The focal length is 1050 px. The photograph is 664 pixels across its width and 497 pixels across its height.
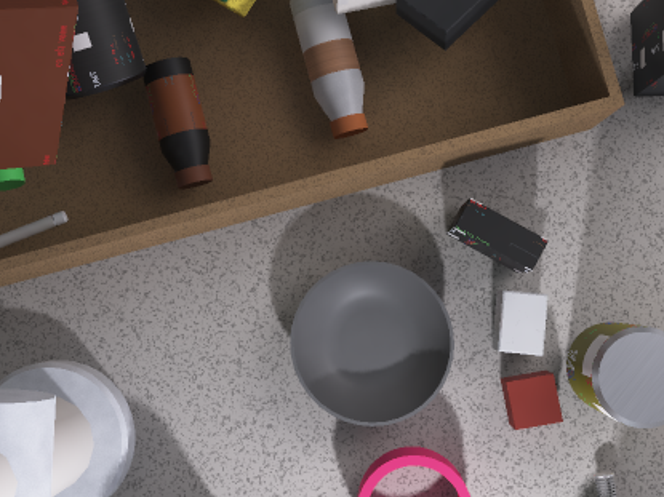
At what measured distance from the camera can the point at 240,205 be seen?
77.8 centimetres

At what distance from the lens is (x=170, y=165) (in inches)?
34.50

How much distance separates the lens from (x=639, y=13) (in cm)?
86.3

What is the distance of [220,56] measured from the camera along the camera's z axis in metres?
0.901

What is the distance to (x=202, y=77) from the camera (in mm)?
901

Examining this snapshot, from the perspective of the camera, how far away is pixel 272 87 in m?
0.899
